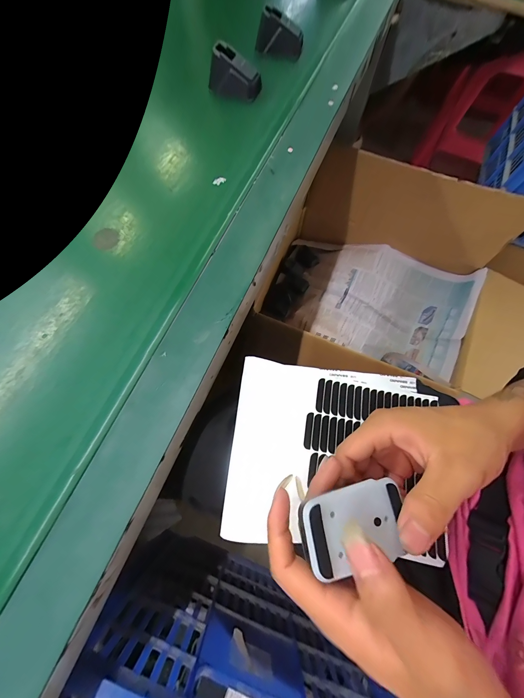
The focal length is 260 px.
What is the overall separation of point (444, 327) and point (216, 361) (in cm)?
67.4

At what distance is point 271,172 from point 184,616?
61.2cm

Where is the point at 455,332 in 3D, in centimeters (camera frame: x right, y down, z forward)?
(48.8, -4.1, 66.8)

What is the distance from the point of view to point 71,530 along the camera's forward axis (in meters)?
0.199

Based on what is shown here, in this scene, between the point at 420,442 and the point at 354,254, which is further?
the point at 354,254

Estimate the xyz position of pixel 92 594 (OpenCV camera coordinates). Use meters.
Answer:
(-0.119, 0.173, 0.187)

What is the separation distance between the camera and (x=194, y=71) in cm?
53.8

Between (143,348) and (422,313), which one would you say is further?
(422,313)

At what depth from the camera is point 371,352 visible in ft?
2.290

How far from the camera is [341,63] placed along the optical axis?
406mm

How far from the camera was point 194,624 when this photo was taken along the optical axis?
0.371 m

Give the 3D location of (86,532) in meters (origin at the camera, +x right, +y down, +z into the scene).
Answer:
(-0.133, 0.139, 0.200)

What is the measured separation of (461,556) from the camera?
262 mm

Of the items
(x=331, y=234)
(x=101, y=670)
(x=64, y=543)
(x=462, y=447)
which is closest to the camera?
(x=462, y=447)

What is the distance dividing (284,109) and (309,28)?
415 millimetres

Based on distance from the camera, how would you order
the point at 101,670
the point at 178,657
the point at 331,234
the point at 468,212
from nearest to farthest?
the point at 101,670 < the point at 178,657 < the point at 468,212 < the point at 331,234

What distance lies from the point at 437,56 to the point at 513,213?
17.70 inches

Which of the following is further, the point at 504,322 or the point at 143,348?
the point at 504,322

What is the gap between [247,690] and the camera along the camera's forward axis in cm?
30.8

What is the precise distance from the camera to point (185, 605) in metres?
0.406

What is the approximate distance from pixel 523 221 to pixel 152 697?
3.149 ft

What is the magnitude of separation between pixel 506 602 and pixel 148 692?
338 millimetres

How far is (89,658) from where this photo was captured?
0.251 meters
